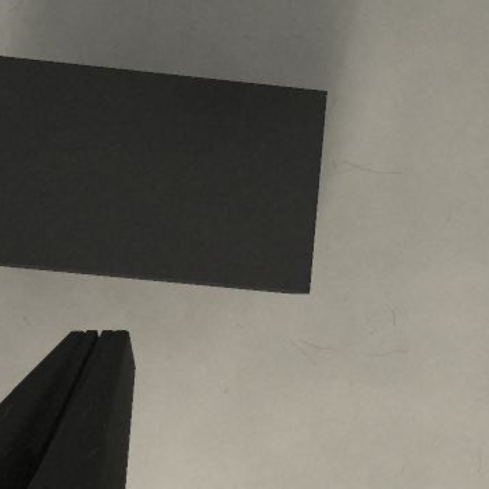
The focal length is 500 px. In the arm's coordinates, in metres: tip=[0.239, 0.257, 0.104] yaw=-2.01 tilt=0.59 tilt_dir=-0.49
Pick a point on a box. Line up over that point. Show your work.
Box: pixel (98, 171)
Spot straight below the gripper: (191, 316)
Error right in the picture: about -0.021 m
Error up in the picture: about 0.053 m
Picture right, in the arm's axes = (cos(yaw), sin(yaw)) = (cos(-2.01), sin(-2.01)) = (-0.425, -0.905)
Picture up, in the arm's axes = (-sin(yaw), cos(yaw)) = (0.905, -0.425)
Move = error right * picture right + error up * picture up = -0.021 * (-0.425, -0.905) + 0.053 * (0.905, -0.425) = (0.057, -0.004) m
Goal = tip + move = (0.239, 0.257) + (0.057, -0.004) = (0.296, 0.253) m
Distance to move = sqrt(0.057^2 + (-0.004)^2) = 0.057 m
Lined up to begin with (within 0.02 m)? 0.057 >= 0.02, so no
